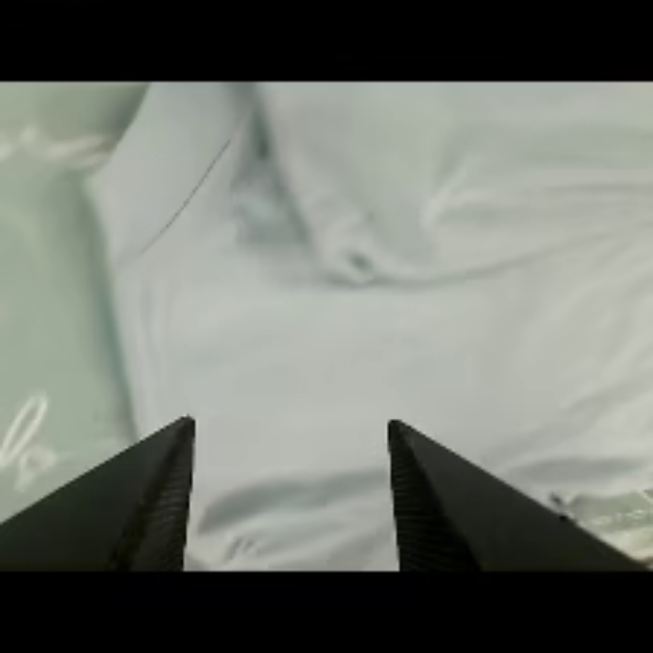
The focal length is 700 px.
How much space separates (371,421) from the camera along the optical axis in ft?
1.000

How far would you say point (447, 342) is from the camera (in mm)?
293

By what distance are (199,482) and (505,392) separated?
0.494ft

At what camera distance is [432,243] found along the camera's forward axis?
0.254 m

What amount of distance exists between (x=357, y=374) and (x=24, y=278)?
134 millimetres

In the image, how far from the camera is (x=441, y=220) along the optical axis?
0.815ft

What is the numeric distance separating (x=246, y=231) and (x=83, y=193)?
2.02 inches

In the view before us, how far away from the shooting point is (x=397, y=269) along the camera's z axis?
0.838 ft

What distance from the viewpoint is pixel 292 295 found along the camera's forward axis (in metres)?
0.244

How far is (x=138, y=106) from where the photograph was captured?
0.600 feet

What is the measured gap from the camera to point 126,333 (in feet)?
0.740

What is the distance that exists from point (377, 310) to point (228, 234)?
0.072 m

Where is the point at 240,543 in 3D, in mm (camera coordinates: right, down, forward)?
(-29, 95, 321)

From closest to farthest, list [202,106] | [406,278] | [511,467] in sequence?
[202,106], [406,278], [511,467]

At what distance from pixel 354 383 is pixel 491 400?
0.084 meters

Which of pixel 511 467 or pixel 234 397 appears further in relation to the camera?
pixel 511 467

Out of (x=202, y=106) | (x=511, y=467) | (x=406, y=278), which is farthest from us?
(x=511, y=467)

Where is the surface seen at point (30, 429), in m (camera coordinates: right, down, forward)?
(-0.092, 0.031, 0.234)

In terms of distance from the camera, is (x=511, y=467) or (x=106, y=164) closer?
(x=106, y=164)

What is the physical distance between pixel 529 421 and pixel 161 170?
0.794 feet

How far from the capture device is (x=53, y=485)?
255 millimetres

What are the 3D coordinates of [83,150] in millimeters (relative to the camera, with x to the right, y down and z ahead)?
(-58, -49, 184)
